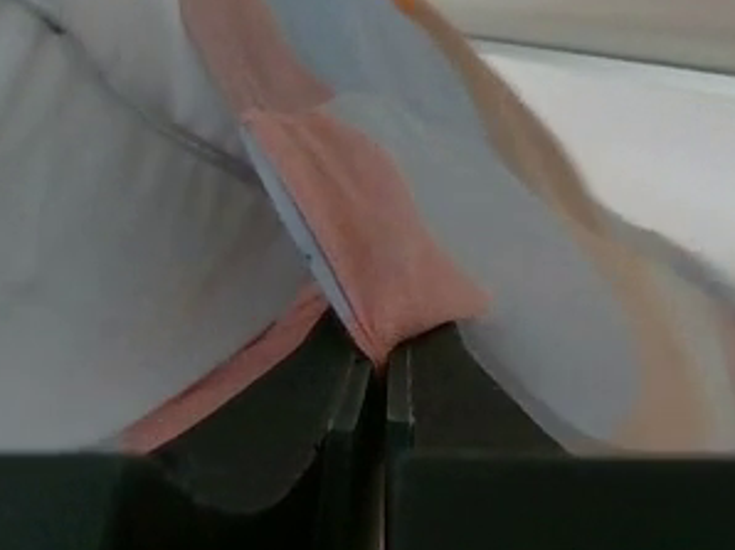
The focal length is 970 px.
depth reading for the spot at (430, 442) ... 81 mm
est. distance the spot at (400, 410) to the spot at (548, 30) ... 726 mm
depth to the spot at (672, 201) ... 667 mm
